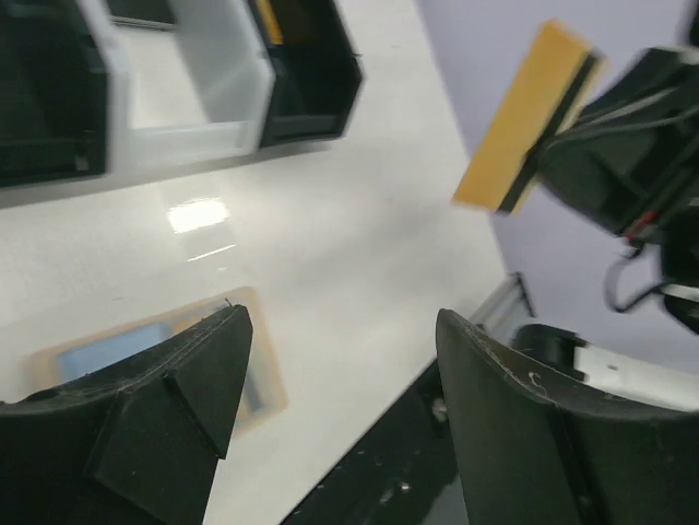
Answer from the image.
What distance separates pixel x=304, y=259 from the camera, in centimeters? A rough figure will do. 40
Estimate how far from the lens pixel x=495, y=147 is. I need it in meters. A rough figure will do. 0.20
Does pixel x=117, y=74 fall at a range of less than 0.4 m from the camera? yes
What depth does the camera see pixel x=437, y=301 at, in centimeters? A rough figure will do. 56
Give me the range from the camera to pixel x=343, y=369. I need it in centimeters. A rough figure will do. 41
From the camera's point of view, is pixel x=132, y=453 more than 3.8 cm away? yes
